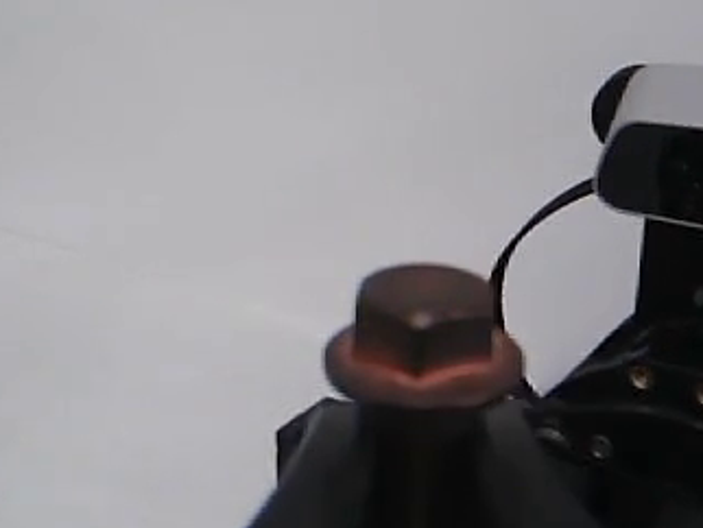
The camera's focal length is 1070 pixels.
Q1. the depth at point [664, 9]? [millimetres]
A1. Around 652 millimetres

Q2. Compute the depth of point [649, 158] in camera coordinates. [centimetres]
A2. Around 21.4 centimetres

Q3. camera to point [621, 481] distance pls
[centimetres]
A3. Around 22.0 centimetres

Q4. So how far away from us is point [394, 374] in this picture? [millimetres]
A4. Around 103 millimetres

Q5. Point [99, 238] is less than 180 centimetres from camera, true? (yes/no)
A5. Yes

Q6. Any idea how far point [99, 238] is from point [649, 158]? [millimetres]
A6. Around 620 millimetres

